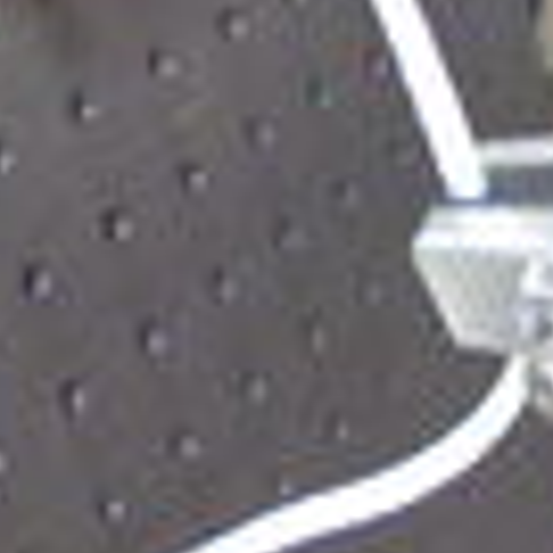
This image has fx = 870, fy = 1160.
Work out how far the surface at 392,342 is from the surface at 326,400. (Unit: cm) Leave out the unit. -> 3.0
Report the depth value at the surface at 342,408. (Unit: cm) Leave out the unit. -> 27.2
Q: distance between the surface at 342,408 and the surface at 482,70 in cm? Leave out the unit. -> 10.9
